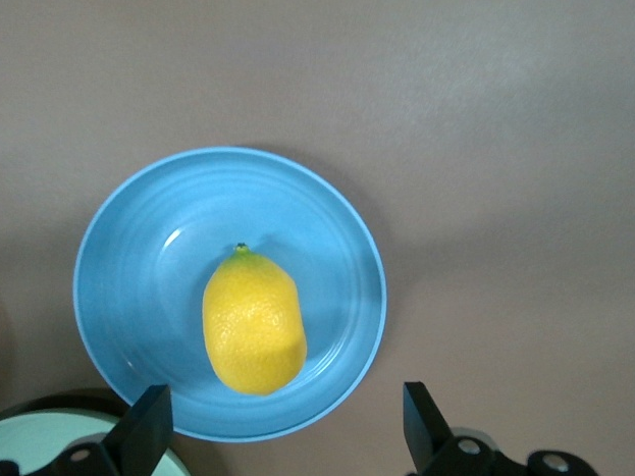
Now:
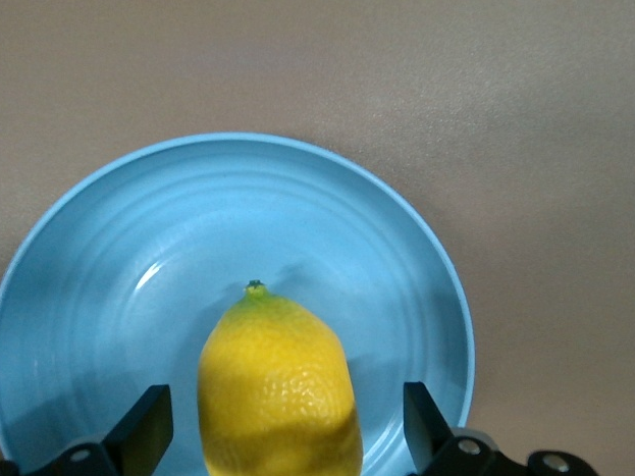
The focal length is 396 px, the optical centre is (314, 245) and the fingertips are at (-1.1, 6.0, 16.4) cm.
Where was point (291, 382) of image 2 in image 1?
[257, 303]
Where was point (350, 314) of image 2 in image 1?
[308, 268]
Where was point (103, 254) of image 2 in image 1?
[143, 222]
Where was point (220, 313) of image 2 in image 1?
[219, 263]
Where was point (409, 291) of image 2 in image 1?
[348, 254]
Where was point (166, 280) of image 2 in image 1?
[184, 241]
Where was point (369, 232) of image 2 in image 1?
[321, 214]
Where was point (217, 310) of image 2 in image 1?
[218, 261]
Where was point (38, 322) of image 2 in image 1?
[102, 266]
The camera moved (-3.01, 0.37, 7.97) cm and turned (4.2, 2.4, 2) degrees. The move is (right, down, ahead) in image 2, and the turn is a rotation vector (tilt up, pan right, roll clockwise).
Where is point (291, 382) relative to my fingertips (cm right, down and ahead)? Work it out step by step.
Same point in image 1: (257, 303)
Lens distortion: small
Corrected for the turn = (257, 303) rotated by (-4.2, -2.4, -2) degrees = (242, 336)
Disparity in x = 242 - 291 = -49 px
Pixels from centre = 242 - 314 = -72 px
Depth = (focal length × move right - pixels from centre × move ahead) / disparity = (396 × (-3.01) - (-72) × 7.97) / (-49) = (-1191.96 - (-573.84)) / (-49) = -618.12 / (-49) = 12.6 cm
Right of the camera = (x - centre x) × depth / focal length = (291 - 314) × 12.6 / 396 = -0.7 cm
Down from the camera = (y - centre y) × depth / focal length = (382 - 245) × 12.6 / 396 = 4.4 cm
Offset = (right, down, depth) - fingertips = (-0.7, 4.4, 12.6) - (-1.1, 6.0, 16.4) = (0.4, -1.6, -3.8) cm
Is that point where the fingertips would close? no
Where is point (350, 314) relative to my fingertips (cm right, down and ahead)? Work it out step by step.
Same point in image 1: (308, 268)
Lens distortion: small
Corrected for the turn = (308, 268) rotated by (-4.2, -2.4, -2) degrees = (293, 298)
Disparity in x = 293 - 350 = -57 px
Pixels from centre = 293 - 314 = -21 px
Depth = (focal length × move right - pixels from centre × move ahead) / disparity = (396 × (-3.01) - (-21) × 7.97) / (-57) = (-1191.96 - (-167.37)) / (-57) = -1024.59 / (-57) = 18.0 cm
Right of the camera = (x - centre x) × depth / focal length = (350 - 314) × 18.0 / 396 = 1.6 cm
Down from the camera = (y - centre y) × depth / focal length = (314 - 245) × 18.0 / 396 = 3.1 cm
Offset = (right, down, depth) - fingertips = (1.6, 3.1, 18.0) - (-1.1, 6.0, 16.4) = (2.7, -2.9, 1.6) cm
Is that point where the fingertips would close? no
